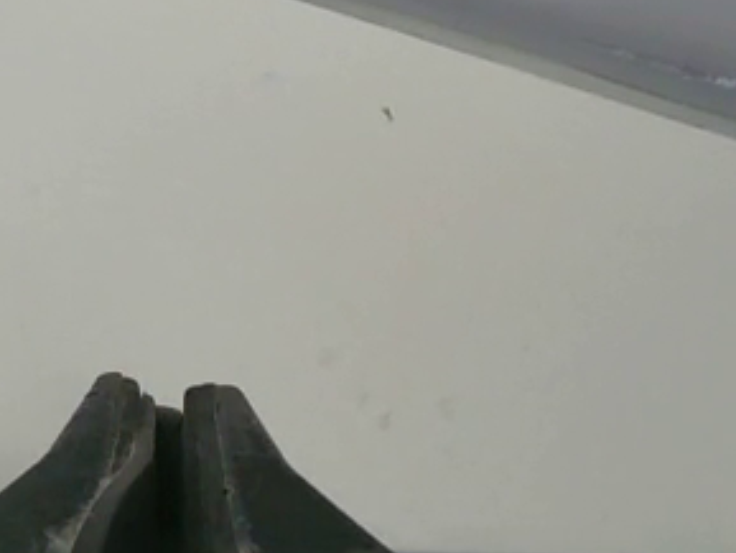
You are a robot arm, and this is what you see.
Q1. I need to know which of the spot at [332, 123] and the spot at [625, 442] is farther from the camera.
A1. The spot at [332, 123]

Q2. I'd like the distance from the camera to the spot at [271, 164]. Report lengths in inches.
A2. 24.3 inches

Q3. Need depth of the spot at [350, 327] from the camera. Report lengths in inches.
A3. 21.6 inches

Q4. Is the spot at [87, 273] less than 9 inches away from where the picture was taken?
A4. No

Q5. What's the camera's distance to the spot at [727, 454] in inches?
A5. 20.1 inches

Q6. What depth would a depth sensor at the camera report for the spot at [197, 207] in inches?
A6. 23.5 inches

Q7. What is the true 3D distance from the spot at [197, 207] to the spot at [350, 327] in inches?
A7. 4.9 inches

